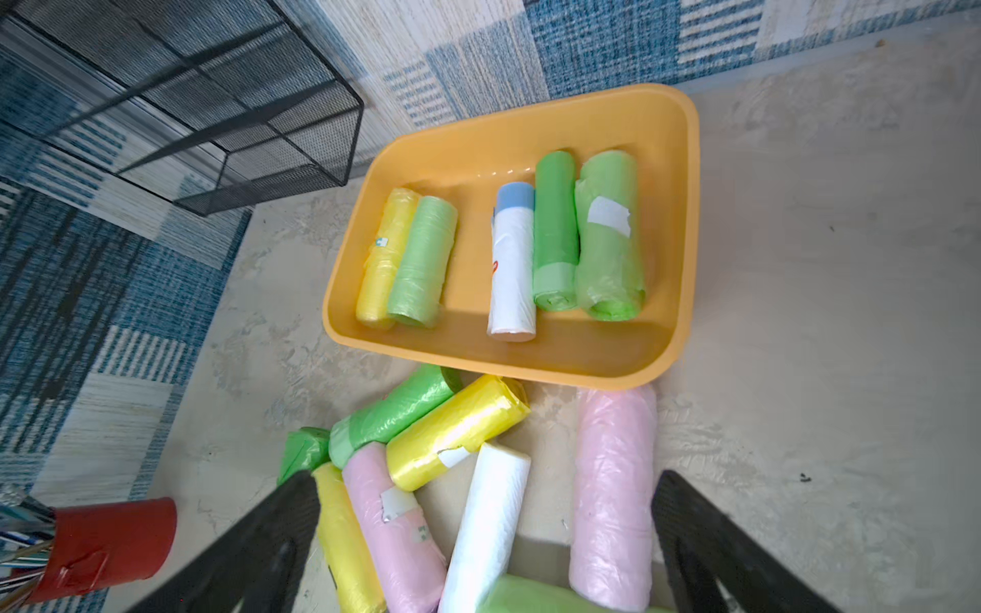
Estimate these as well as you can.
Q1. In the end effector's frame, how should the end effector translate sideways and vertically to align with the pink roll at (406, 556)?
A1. left: 6.5 cm, then down: 21.1 cm

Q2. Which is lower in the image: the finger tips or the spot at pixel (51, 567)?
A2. the spot at pixel (51, 567)

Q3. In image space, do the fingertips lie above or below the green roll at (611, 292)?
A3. below

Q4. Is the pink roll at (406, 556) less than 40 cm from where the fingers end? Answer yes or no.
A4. yes

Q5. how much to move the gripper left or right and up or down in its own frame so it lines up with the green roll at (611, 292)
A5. right: 9.5 cm, then down: 2.2 cm

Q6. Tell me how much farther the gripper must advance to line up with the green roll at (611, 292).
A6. ~17.8 cm

